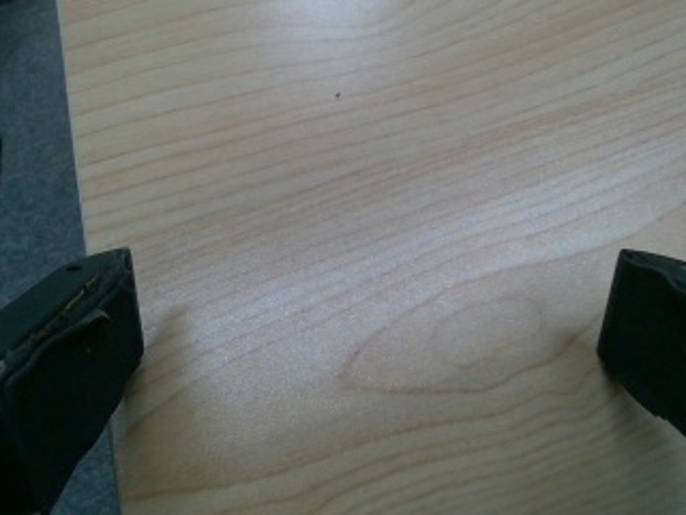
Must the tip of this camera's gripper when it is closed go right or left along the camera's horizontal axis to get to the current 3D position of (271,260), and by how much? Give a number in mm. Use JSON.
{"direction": "left", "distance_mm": 21}

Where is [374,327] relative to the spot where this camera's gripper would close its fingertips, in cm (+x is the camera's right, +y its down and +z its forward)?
(0.2, 1.3, -1.1)

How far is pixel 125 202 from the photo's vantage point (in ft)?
0.372

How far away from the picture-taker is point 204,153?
4.71 inches

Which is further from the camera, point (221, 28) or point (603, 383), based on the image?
point (221, 28)

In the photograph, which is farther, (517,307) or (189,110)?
(189,110)

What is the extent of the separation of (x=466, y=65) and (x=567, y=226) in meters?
0.054

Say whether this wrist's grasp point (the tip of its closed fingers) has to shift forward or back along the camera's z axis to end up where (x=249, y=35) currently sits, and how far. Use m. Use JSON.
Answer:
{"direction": "forward", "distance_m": 0.025}

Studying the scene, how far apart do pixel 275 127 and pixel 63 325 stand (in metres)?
0.076

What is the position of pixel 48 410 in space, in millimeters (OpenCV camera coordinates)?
(-40, 21, 61)

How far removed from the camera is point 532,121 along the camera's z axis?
12.4 centimetres

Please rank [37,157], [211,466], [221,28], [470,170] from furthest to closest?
[37,157], [221,28], [470,170], [211,466]

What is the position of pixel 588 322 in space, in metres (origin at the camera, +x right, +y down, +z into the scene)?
(0.052, 0.014, 0.101)

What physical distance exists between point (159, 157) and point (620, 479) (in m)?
0.124

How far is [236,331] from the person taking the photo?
100 mm

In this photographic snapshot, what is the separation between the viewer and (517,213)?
11.3 cm

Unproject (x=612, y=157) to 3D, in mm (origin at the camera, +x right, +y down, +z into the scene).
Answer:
(67, -25, 119)

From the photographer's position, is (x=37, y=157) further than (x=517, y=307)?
Yes

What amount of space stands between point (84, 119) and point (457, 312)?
0.111m

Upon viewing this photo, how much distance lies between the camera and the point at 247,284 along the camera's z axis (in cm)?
10.5

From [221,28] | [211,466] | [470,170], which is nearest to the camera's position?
[211,466]

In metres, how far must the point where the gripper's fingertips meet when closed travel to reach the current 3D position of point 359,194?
0.018

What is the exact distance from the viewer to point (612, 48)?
0.135 metres

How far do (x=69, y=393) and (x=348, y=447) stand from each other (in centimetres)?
5.1

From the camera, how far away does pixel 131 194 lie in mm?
115

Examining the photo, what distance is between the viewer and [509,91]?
0.128 m

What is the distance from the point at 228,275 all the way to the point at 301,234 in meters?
0.019
